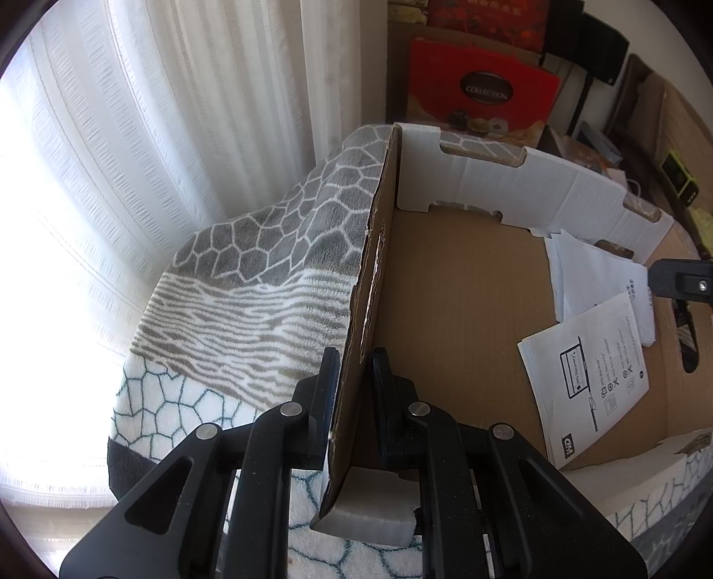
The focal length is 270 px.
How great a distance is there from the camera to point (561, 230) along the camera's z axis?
6.25 inches

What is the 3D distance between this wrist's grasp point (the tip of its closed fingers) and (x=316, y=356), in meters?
0.021

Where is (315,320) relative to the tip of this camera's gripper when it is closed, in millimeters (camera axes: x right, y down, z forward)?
(-21, -17, 19)

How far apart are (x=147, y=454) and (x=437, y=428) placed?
0.826 ft

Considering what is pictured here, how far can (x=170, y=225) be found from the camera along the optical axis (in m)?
0.243

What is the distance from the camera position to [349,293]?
15.5 cm

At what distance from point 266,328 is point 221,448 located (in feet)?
0.391

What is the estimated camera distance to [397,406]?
80 mm

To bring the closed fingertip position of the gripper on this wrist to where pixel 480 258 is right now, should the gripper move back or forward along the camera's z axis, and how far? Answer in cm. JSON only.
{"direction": "forward", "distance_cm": 2.7}

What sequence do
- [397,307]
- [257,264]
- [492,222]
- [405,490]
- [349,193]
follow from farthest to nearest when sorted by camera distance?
1. [257,264]
2. [349,193]
3. [492,222]
4. [397,307]
5. [405,490]

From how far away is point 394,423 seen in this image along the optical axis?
73mm

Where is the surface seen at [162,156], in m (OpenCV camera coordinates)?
(-0.179, -0.123, 0.190)

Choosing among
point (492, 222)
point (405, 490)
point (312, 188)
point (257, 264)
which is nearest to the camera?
point (405, 490)

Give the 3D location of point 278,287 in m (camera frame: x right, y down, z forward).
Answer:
(-0.057, 0.000, 0.203)

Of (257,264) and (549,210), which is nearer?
(549,210)

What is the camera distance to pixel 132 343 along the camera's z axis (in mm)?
197

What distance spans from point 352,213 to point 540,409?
17.0 centimetres

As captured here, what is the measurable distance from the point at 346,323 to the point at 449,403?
67mm

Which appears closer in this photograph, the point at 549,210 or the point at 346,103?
the point at 549,210

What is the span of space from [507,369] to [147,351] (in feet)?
0.924

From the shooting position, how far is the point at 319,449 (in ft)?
0.215

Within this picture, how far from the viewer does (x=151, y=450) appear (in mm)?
162

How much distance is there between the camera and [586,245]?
158mm

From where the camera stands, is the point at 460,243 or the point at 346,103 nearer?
the point at 460,243

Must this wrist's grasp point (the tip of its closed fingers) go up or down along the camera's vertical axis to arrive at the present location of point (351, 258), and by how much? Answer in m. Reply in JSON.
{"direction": "up", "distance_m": 0.052}

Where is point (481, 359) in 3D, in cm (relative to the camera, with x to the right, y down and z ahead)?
(6.5, 3.7, 12.8)

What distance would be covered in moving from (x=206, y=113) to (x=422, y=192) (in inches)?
8.81
